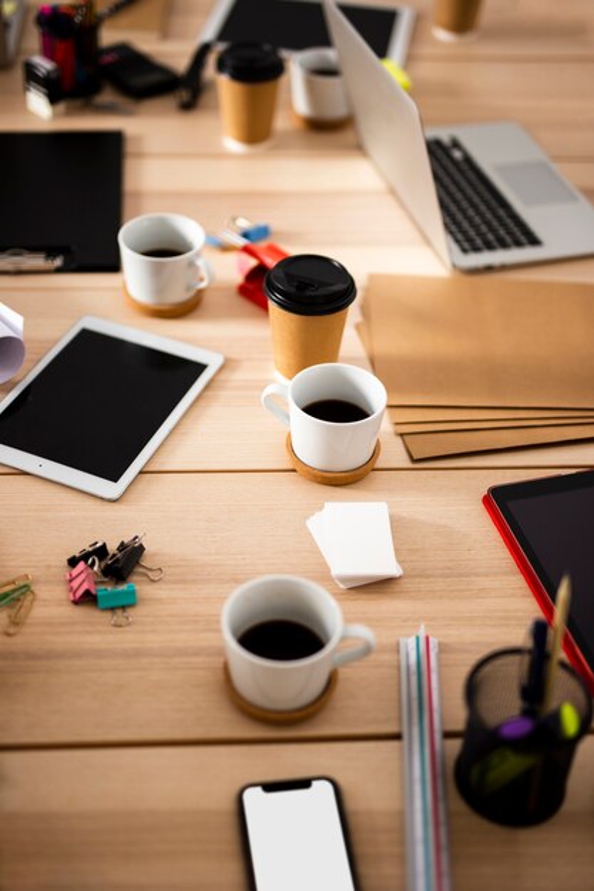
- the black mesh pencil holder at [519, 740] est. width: 8 centimeters
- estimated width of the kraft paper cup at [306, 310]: 7 centimeters
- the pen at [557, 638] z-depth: 106 centimeters
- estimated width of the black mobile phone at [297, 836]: 8 centimeters
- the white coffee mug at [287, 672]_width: 10 centimeters
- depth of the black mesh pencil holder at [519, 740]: 110 centimeters
